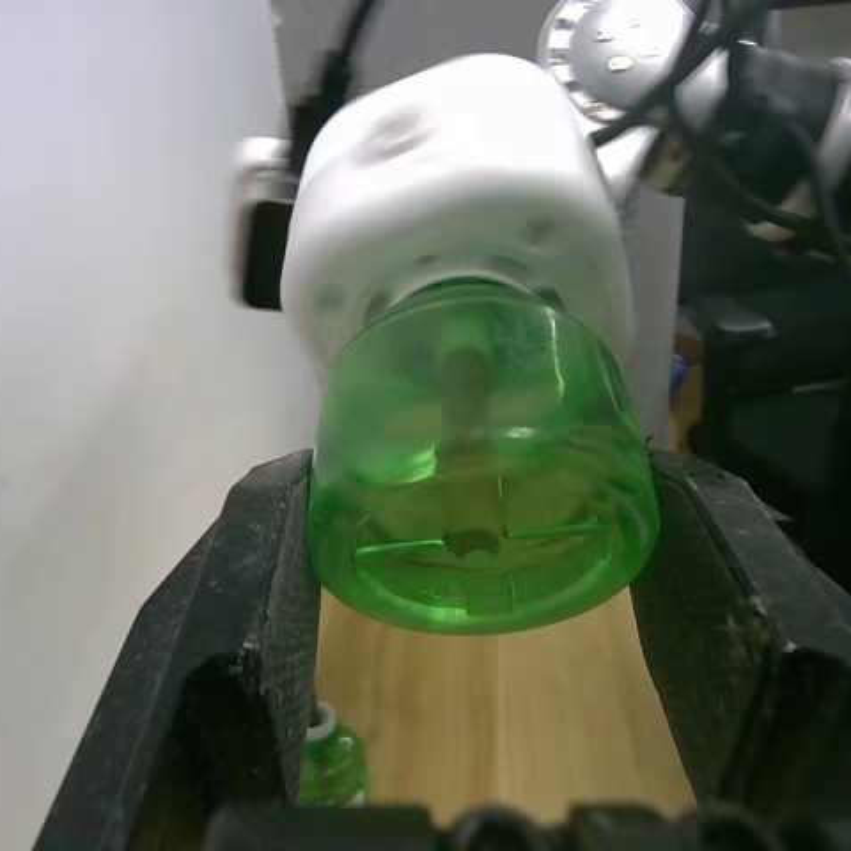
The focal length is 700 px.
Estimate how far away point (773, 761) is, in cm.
6.3
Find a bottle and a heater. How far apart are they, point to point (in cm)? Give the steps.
Bottle: at (468, 479), depth ≈ 7.4 cm
Heater: at (451, 195), depth ≈ 9.4 cm
Offset across the image ≈ 3.7 cm
Depth offset = 9.4 − 7.4 = 2.0 cm
Distance = √(offset across the image² + depth offset²) = √(3.7² + 2.0²) = 4.2 cm
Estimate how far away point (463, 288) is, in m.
0.09
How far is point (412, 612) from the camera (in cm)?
8.7
